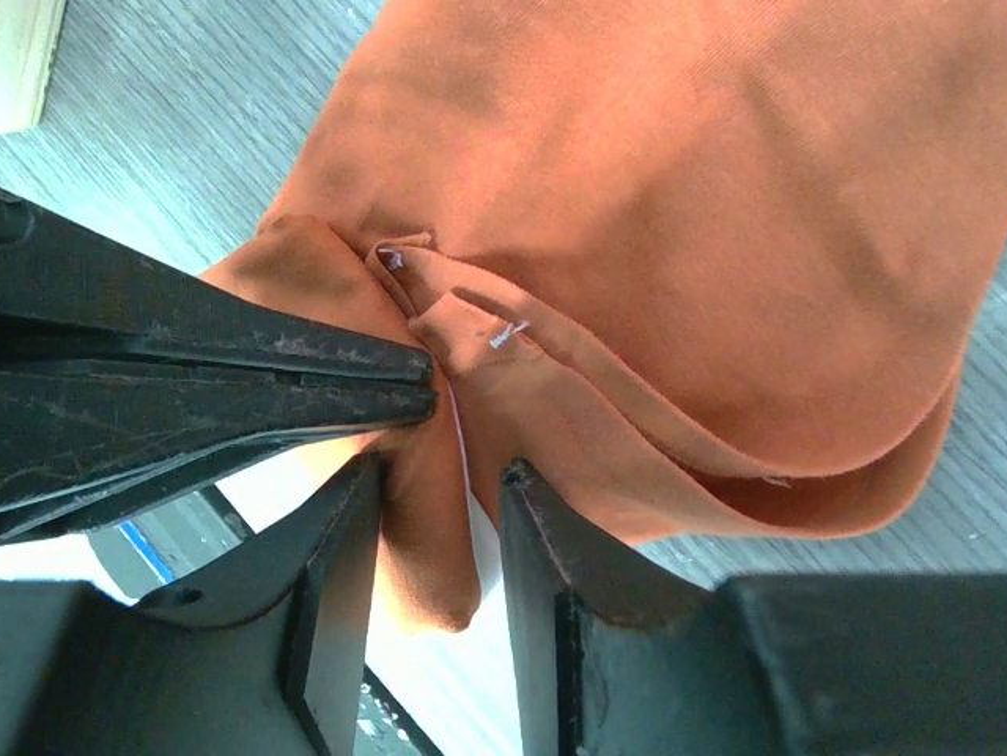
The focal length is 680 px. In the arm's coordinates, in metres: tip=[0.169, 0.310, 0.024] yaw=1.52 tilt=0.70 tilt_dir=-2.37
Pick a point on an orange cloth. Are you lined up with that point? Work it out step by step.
Orange cloth: at (650, 200)
Going straight down, the gripper lands at: (435, 469)
Error right in the image ≈ 0.038 m
Error up in the image ≈ 0.060 m
Image right, in the arm's axes = (cos(yaw), sin(yaw)) = (cos(1.52), sin(1.52)) = (0.051, 0.999)
Image up, in the arm's axes = (-sin(yaw), cos(yaw)) = (-0.999, 0.051)
Move = error right · image right + error up · image up = 0.038 · (0.051, 0.999) + 0.060 · (-0.999, 0.051) = (-0.058, 0.041) m
Goal = tip + move = (0.169, 0.310) + (-0.058, 0.041) = (0.111, 0.351) m
Distance to move = √((-0.058)² + 0.041²) = 0.071 m
Lined up (within 0.02 m)? 0.071 ≥ 0.02, so no
